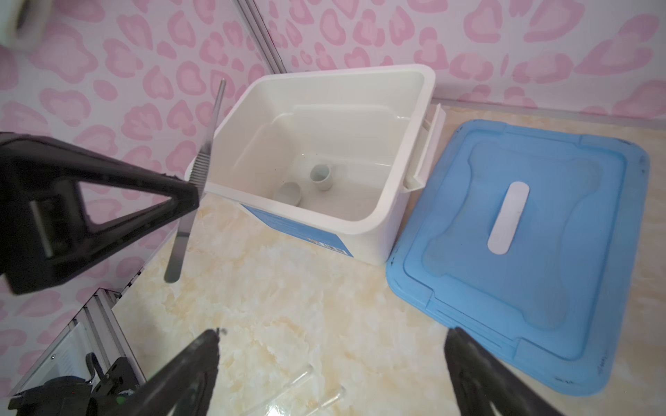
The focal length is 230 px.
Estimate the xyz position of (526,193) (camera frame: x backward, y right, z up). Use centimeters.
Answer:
(-33.1, 27.8, 2.1)

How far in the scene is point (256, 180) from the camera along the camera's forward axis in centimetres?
46.5

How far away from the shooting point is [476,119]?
41.7 centimetres

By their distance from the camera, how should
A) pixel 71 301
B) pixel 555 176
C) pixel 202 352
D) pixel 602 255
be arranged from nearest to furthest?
pixel 202 352, pixel 602 255, pixel 555 176, pixel 71 301

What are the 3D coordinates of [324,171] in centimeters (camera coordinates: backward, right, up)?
(-46.6, -1.4, 6.9)

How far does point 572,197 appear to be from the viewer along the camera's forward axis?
31.2cm

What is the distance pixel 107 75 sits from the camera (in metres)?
0.469

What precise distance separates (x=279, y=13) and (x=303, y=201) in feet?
1.530

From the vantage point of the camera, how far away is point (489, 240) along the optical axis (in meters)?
0.318

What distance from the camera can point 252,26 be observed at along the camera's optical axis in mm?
633

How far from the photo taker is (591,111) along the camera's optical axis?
0.388m

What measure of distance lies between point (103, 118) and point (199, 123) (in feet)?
0.624

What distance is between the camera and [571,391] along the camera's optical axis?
0.751 ft

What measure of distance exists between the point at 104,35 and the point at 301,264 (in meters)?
0.561

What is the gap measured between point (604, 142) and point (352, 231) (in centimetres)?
39.6

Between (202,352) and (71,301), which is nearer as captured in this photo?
(202,352)

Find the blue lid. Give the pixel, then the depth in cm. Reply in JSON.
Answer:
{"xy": [522, 252], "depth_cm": 30.0}

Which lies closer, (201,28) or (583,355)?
(583,355)
